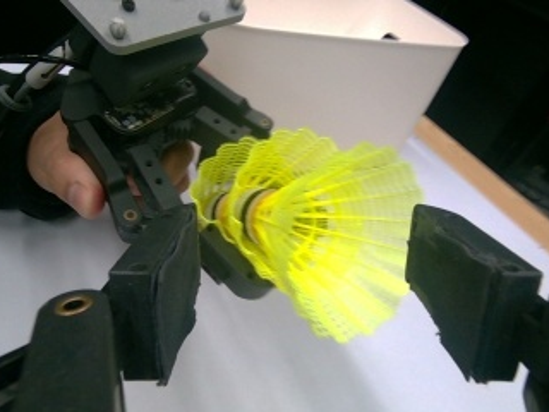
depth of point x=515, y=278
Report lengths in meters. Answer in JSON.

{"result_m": 0.066}

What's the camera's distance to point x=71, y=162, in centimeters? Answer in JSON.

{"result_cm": 17.1}

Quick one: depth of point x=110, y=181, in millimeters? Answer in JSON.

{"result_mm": 158}

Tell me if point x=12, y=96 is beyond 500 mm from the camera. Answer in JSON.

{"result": false}

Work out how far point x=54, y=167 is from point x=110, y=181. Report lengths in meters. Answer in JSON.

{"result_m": 0.041}

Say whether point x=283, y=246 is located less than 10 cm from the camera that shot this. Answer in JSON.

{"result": false}

